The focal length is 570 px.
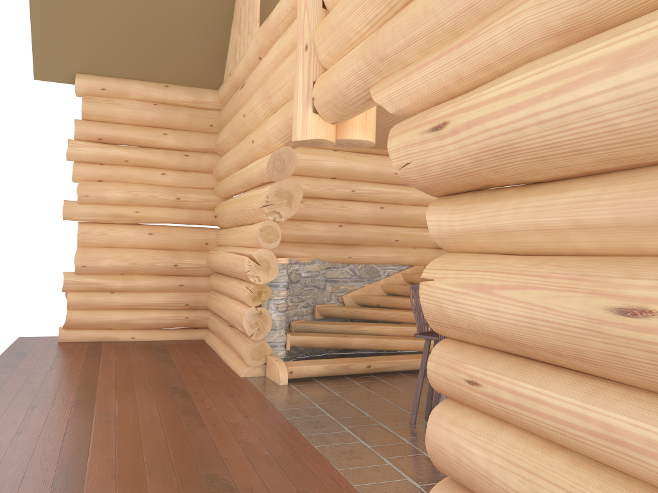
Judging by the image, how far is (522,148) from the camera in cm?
234

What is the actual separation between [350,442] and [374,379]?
249 cm

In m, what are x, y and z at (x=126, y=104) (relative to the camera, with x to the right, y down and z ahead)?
(-3.37, -2.36, 9.46)

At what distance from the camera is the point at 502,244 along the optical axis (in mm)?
2648

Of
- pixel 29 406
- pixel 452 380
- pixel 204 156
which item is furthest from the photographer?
pixel 204 156

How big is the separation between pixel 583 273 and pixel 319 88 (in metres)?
3.24

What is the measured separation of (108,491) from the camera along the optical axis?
3715 millimetres

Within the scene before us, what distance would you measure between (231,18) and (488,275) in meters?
8.15

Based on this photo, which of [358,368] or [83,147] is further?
[83,147]

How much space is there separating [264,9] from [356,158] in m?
2.97

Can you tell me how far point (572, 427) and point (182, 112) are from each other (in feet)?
29.3

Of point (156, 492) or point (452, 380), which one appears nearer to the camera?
point (452, 380)

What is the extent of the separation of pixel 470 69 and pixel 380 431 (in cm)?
345

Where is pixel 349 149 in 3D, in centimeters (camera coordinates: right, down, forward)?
(33, -153, 900)

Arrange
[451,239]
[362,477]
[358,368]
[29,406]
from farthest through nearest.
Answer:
1. [358,368]
2. [29,406]
3. [362,477]
4. [451,239]

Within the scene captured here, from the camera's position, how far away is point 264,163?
21.5 ft

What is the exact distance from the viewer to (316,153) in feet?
28.5

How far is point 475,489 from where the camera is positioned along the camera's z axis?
2.60m

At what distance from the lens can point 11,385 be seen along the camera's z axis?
251 inches

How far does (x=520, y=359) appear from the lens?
2478 mm

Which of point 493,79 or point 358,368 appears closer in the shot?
point 493,79

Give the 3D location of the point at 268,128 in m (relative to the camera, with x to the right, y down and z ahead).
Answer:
(-0.68, -1.32, 6.38)

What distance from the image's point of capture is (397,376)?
7.48 meters
